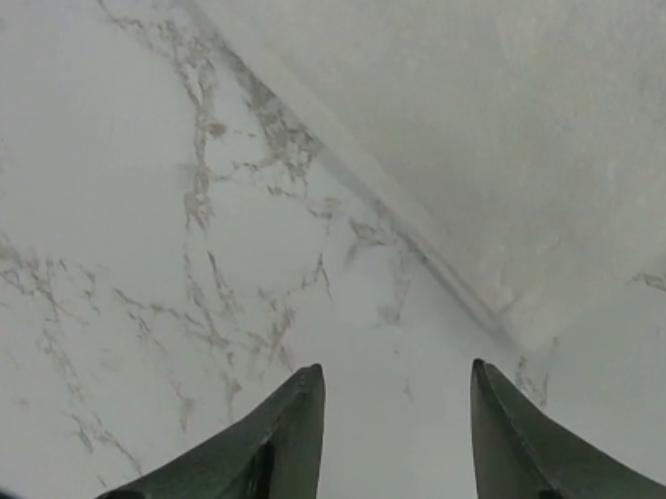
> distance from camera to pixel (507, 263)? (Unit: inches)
8 inches.
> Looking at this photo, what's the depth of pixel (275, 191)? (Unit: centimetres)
23 centimetres.
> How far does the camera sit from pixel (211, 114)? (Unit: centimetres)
23 centimetres.
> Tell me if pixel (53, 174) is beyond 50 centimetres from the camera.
No.
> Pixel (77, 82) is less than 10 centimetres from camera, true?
No.
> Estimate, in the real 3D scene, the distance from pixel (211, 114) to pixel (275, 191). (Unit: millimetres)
36 millimetres.
